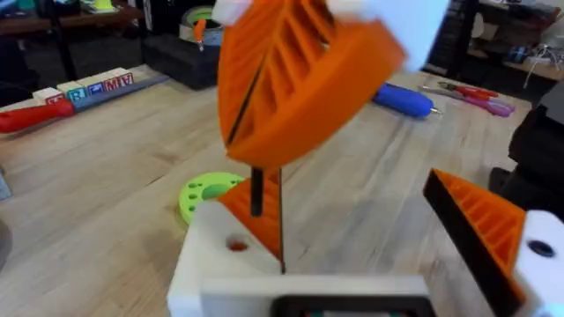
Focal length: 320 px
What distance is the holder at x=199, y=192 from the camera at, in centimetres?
approximately 38.1 cm
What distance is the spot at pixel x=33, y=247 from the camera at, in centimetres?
approximately 32.1 cm
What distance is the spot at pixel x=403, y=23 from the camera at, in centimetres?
approximately 8.1 cm
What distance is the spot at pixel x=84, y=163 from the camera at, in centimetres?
approximately 43.1 cm
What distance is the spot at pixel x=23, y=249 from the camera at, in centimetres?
approximately 31.8 cm
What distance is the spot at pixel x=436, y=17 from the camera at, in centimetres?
approximately 8.4 cm
